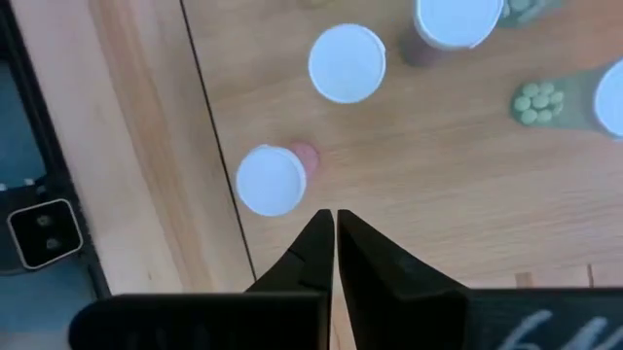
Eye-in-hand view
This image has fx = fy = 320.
A grasp on the pink bottle near (274, 180) requires a jaw opening of about 26 millimetres.
